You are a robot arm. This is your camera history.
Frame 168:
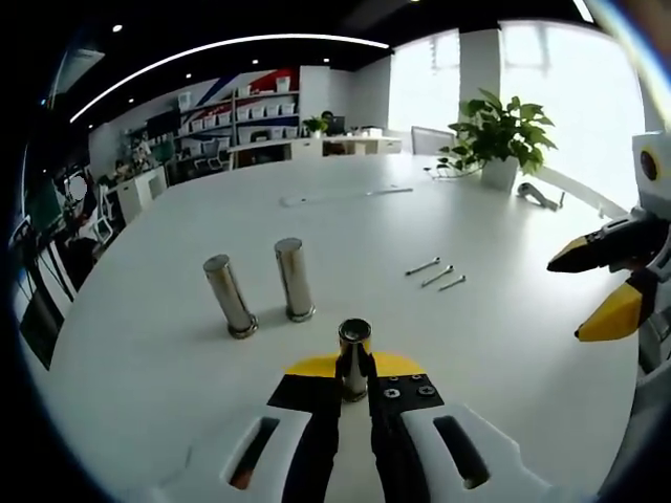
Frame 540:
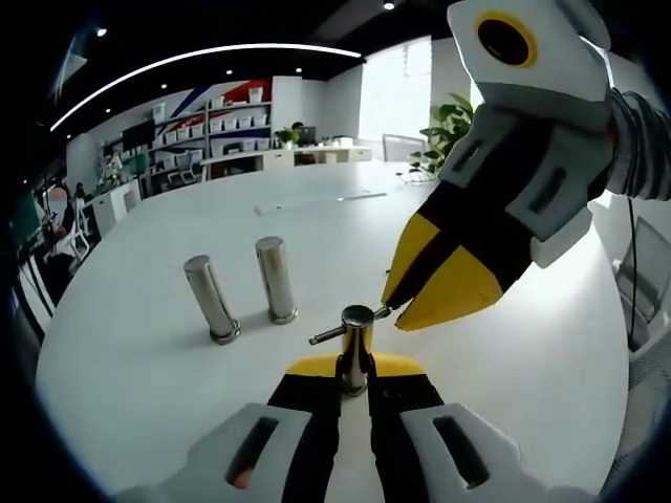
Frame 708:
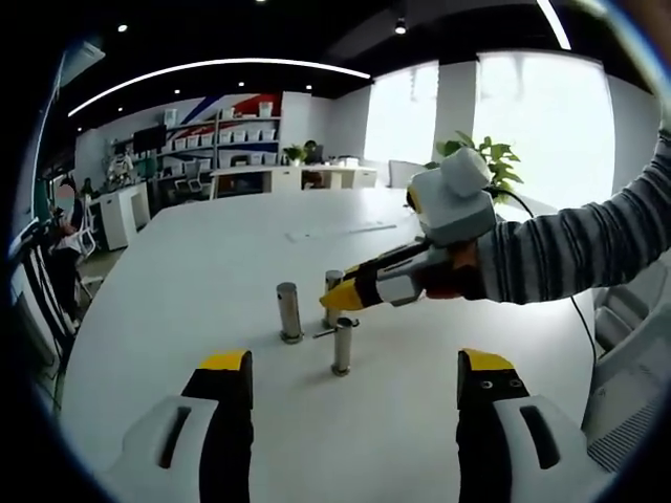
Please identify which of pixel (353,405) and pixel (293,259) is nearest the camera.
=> Pixel (353,405).
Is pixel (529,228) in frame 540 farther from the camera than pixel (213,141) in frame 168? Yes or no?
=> No.
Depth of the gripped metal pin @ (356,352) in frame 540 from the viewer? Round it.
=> 10 cm.
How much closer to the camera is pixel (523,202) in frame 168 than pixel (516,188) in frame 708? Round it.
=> 138 cm.
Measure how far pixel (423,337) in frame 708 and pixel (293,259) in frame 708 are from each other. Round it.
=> 26 cm.
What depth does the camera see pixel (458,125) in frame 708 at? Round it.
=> 222 cm.
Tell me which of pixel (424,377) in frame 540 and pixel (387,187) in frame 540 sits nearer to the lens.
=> Pixel (424,377) in frame 540.
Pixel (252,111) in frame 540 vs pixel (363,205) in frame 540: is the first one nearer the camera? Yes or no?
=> No.
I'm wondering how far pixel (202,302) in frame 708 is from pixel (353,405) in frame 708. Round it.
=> 23 cm.
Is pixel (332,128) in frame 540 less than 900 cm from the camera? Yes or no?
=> Yes.
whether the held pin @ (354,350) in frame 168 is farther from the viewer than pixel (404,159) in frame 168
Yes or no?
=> No.
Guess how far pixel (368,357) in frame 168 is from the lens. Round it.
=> 10 cm.
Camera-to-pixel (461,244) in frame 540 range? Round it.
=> 8 cm.
